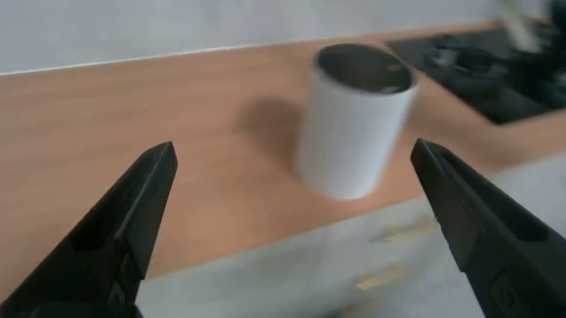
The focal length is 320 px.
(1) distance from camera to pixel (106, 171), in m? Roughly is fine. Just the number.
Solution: 0.51
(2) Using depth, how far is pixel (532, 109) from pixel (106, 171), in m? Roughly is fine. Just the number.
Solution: 0.92
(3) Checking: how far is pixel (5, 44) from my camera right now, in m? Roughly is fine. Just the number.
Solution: 0.66
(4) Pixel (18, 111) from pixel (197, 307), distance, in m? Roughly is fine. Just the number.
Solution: 0.51
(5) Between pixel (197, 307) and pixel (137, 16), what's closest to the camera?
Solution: pixel (197, 307)
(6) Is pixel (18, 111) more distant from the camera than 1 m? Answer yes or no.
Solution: No.
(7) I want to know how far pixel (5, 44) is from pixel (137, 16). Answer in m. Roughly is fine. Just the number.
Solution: 0.28
